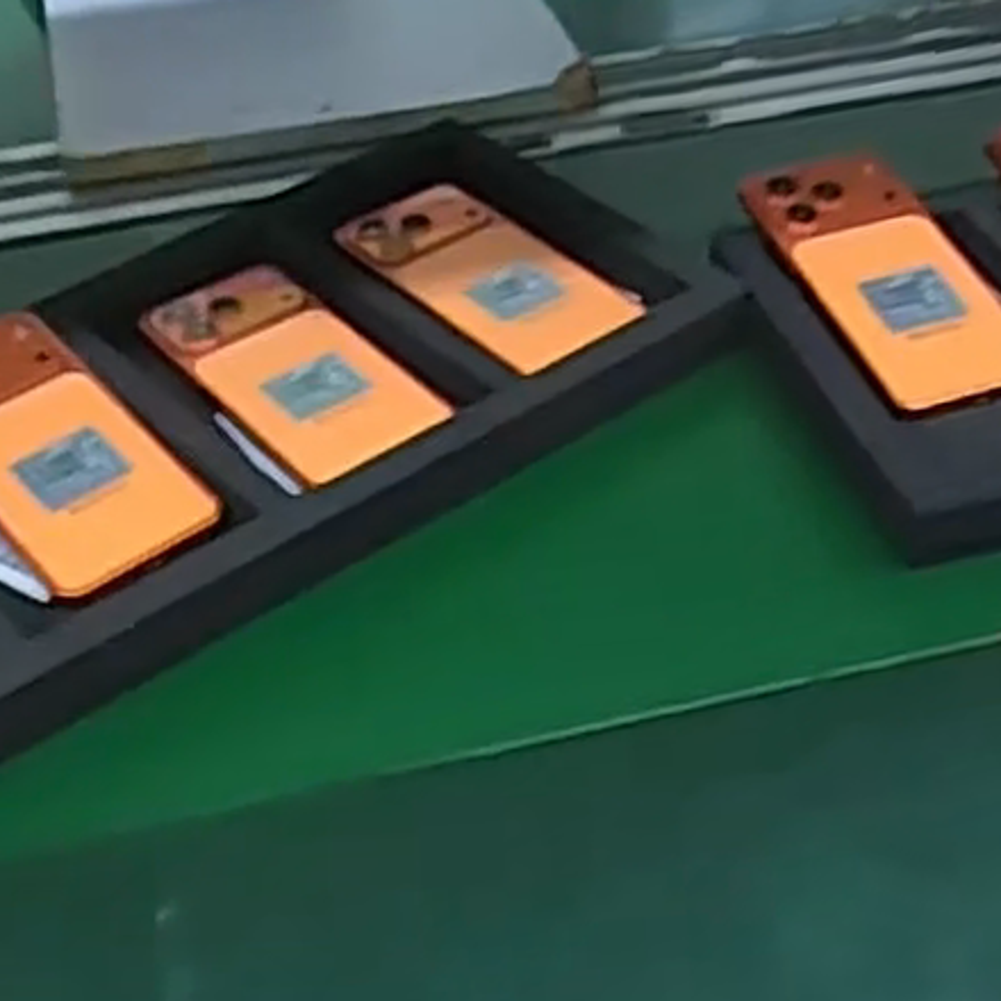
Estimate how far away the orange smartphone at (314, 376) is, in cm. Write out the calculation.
Edge pixels: (140, 320), (452, 414)
Actual size across the view ≈ 14.4 cm
Size in pixels = sqrt((452 - 140)^2 + (414 - 320)^2) = 326 px
Focal length ≈ 1660 px
Depth = focal length * actual size / size in pixels = 1660 * 14.4 / 326 = 73.3 cm
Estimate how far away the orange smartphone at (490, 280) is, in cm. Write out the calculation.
Edge pixels: (334, 232), (647, 310)
Actual size across the view ≈ 15.0 cm
Size in pixels = sqrt((647 - 334)^2 + (310 - 232)^2) = 323 px
Depth = focal length * actual size / size in pixels = 1660 * 15.0 / 323 = 77.1 cm
